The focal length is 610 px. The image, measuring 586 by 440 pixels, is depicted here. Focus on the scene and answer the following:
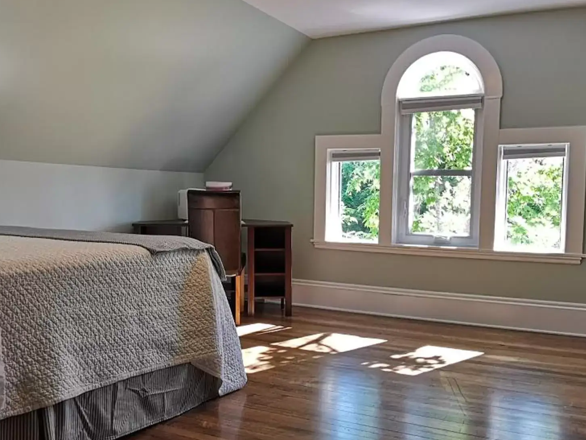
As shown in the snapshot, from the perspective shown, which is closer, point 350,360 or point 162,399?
point 162,399

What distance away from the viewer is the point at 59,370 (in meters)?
2.36

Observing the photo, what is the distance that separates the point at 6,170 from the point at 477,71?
11.7ft

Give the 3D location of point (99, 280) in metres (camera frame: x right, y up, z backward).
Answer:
(-0.81, -0.25, -2.58)

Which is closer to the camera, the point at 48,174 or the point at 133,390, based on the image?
the point at 133,390

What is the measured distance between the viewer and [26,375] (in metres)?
2.25

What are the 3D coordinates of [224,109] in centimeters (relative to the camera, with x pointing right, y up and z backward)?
(-61, 98, -549)

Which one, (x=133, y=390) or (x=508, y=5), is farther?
(x=508, y=5)

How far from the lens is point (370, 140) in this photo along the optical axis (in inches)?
206

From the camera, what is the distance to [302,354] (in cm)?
395

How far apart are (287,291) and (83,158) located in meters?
1.94

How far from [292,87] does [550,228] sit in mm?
2545

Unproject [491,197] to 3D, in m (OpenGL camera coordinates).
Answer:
(1.55, 0.18, -4.75)

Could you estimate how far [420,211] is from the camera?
17.0ft

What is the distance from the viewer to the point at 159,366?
281cm

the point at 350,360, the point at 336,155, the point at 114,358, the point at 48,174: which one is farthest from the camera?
the point at 336,155

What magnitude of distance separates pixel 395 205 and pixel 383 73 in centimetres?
111

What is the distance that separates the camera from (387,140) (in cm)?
514

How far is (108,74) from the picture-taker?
4.21m

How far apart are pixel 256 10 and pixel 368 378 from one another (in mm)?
2830

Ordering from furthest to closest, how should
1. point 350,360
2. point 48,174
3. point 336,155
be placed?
point 336,155 → point 48,174 → point 350,360

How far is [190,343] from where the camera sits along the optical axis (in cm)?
298

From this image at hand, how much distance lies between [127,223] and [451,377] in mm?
3082
